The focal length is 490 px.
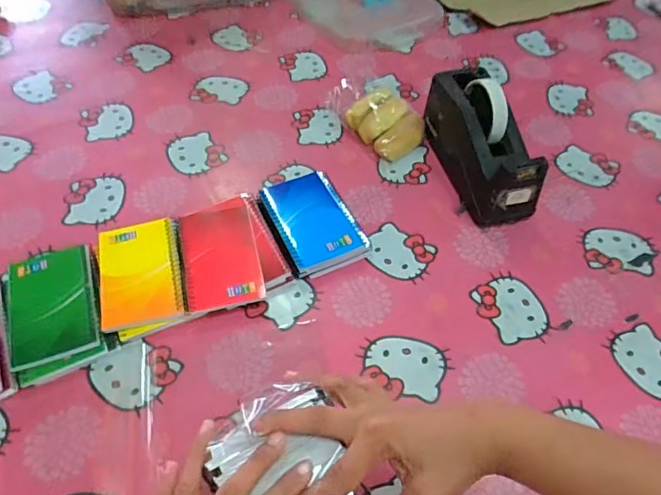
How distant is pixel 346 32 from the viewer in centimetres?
86.1

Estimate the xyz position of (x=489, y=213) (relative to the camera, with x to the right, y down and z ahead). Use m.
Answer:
(0.193, -0.042, 0.594)

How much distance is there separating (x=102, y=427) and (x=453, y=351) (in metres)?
0.351

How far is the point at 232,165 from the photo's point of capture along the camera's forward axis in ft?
2.177

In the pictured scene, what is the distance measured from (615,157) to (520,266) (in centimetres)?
25.7

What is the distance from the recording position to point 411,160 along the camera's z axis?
2.213 feet

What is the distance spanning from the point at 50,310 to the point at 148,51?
0.502 meters

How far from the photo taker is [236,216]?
58.7 centimetres

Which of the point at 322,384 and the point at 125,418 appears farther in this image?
the point at 125,418

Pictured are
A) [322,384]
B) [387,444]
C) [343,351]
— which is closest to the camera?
[387,444]

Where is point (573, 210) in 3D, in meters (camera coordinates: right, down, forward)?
(0.320, -0.049, 0.644)

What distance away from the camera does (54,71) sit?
0.780 meters

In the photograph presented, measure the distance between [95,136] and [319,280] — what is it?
39.4 cm

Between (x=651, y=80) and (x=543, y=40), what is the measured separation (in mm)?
190

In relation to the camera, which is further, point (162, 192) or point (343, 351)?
point (162, 192)

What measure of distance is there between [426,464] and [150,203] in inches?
18.62

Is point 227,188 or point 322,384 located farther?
point 227,188

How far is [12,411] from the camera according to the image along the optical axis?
18.18 inches

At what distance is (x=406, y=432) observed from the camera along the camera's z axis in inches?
12.13

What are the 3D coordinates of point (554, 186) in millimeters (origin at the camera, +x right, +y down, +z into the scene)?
(307, -83, 668)

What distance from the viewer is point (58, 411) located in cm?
46.4

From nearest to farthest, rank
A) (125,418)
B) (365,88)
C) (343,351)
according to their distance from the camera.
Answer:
(125,418) < (343,351) < (365,88)

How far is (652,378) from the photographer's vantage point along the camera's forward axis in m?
0.509
